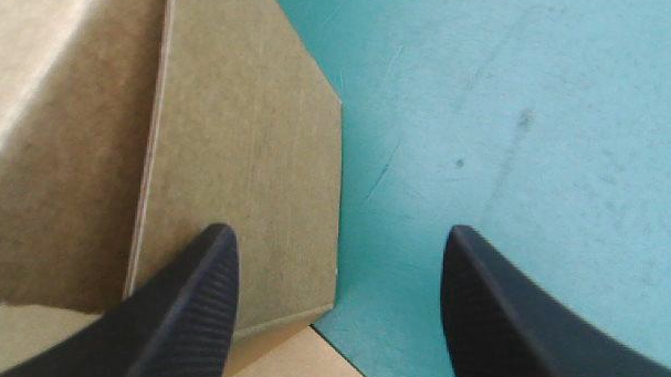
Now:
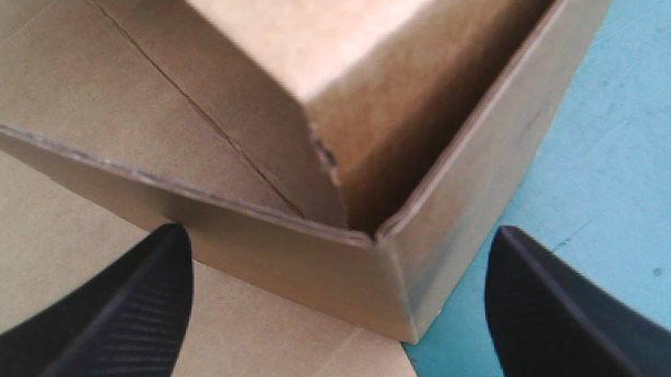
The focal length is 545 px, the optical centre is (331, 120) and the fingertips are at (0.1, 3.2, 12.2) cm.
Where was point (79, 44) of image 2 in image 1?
out of view
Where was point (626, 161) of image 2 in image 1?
[411, 81]
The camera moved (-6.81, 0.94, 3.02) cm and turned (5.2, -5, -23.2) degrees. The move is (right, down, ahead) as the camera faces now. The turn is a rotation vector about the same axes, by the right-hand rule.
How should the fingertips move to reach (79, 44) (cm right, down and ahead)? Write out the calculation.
Match in image 1: out of view, so can't triangulate
Depth by eye ≈ 31.6 cm
Right of the camera ≈ -14.5 cm
Down from the camera ≈ -4.3 cm
From the fingertips = (right, down, depth) - fingertips = (-14.5, -4.3, 31.6) - (0.1, 3.2, 12.2) = (-14.6, -7.5, 19.4) cm
Would the fingertips close on that exact spot? no
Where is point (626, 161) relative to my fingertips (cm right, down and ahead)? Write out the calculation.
Match in image 1: (411, 81)
Lens distortion: small
Without the rotation = (411, 81) rotated by (-5.2, 5, 23.2) degrees = (458, 174)
Parallax in x = 458 - 626 = -168 px
Pixels from centre = 458 - 331 = 127 px
Depth = (focal length * move right - pixels from centre * move ahead) / parallax = (545 * (-6.81) - 127 * 3.02) / (-168) = (-3711.45 - 383.54) / (-168) = -4094.99 / (-168) = 24.4 cm
Right of the camera ≈ 13.1 cm
Down from the camera ≈ 1.8 cm
From the fingertips = (right, down, depth) - fingertips = (13.1, 1.8, 24.4) - (0.1, 3.2, 12.2) = (13.0, -1.4, 12.2) cm
Would the fingertips close on that exact spot? no
